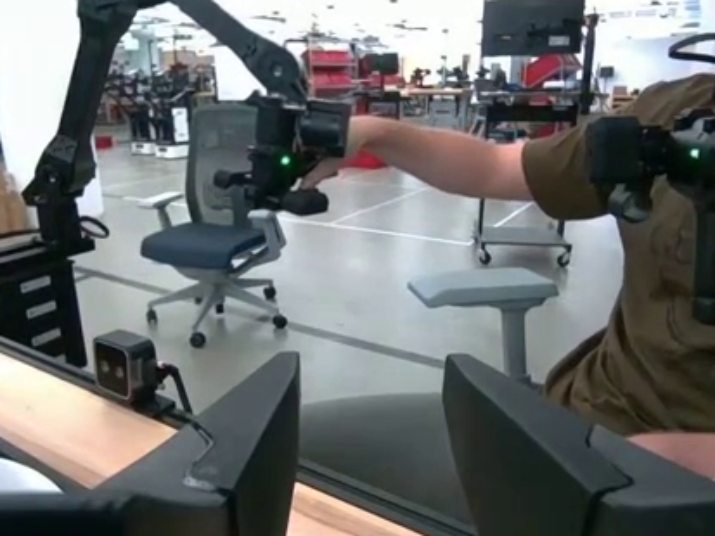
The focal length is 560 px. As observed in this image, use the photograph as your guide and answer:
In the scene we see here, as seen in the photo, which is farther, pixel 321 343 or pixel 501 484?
pixel 321 343

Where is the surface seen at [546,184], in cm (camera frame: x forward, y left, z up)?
(66.6, -21.8, 9.7)

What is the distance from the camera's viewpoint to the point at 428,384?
202.7 centimetres

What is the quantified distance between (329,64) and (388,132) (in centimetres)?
396.1

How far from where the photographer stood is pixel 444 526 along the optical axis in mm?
337

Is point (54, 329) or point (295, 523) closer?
point (295, 523)

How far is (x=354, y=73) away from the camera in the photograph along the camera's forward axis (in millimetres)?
4378

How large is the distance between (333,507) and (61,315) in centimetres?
64.9

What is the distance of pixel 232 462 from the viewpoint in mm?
62

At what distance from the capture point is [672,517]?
1.91 inches

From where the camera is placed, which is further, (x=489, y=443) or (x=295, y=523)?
(x=295, y=523)

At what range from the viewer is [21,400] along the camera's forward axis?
17.85 inches

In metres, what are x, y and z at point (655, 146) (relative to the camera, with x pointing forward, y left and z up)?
(0.416, -0.213, 0.088)

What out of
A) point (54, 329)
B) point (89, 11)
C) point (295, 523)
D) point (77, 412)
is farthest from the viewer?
point (54, 329)

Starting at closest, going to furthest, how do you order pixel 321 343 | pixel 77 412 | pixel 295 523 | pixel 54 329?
pixel 295 523, pixel 77 412, pixel 54 329, pixel 321 343

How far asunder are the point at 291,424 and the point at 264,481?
0.062 ft

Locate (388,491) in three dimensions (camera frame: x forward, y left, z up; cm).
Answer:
(36.7, -2.0, -14.7)

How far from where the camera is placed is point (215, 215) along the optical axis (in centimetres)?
239.2

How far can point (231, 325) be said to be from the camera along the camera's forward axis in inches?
95.07

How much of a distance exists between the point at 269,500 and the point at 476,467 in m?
0.034

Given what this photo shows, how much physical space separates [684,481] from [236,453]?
0.049 metres

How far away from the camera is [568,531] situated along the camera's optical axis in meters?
0.064
